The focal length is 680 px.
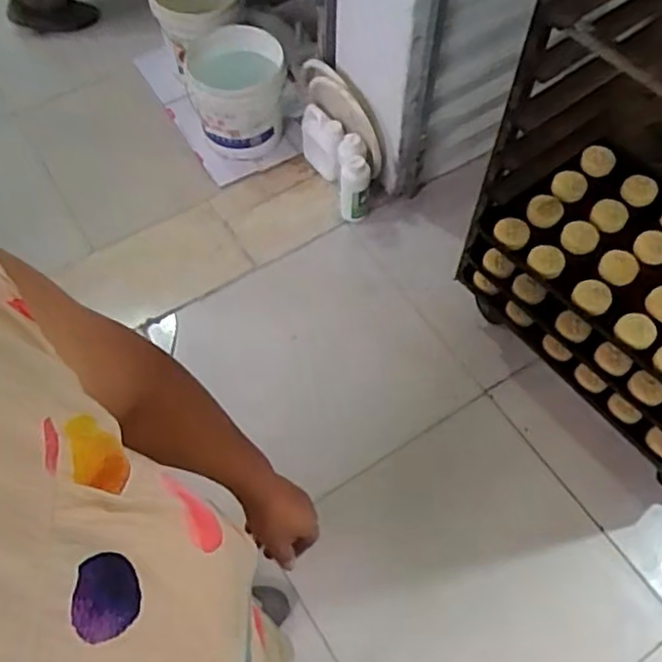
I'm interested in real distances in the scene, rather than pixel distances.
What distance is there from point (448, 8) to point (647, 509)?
3.744 ft

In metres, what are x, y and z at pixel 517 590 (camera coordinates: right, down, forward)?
(0.381, 0.528, 1.394)

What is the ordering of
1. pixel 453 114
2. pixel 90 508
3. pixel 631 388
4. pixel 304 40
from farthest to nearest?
1. pixel 304 40
2. pixel 453 114
3. pixel 631 388
4. pixel 90 508

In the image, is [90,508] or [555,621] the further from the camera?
[555,621]

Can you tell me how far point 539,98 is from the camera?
1.14m

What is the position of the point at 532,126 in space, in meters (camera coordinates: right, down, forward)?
(0.354, -0.359, 1.202)

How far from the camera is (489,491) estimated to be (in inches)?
59.51

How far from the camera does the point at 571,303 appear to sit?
128.9cm

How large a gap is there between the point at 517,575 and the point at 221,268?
1007 millimetres

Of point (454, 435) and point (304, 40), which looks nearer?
point (454, 435)

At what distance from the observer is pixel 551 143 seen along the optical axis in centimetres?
127.5

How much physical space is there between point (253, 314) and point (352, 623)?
2.557 ft

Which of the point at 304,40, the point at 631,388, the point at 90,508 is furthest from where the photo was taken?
the point at 304,40

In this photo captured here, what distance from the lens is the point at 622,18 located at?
1.11 m

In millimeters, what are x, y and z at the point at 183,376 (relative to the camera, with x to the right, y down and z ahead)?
(-110, 34, 508)

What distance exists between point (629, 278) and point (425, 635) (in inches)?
31.62

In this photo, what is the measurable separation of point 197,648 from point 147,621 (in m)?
0.04

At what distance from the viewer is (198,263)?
177.5cm

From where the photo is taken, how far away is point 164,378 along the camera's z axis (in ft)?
1.59

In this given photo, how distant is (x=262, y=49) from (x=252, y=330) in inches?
29.41

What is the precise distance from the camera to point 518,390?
5.222ft

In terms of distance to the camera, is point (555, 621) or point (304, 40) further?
point (304, 40)

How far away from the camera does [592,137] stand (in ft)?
4.31
